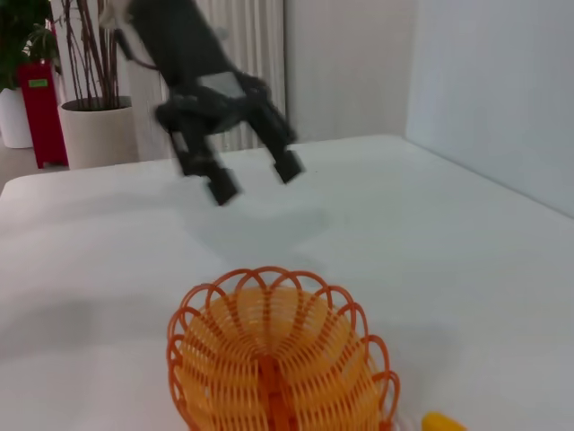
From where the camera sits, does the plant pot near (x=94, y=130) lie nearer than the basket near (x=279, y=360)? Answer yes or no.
no
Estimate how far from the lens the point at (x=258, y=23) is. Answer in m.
1.618 meters
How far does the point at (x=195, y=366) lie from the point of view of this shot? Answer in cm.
34.5 centimeters
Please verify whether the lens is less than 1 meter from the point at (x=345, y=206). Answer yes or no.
yes
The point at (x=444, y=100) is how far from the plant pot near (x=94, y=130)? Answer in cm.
191.1 centimeters
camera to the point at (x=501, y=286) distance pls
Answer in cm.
46.0 centimeters
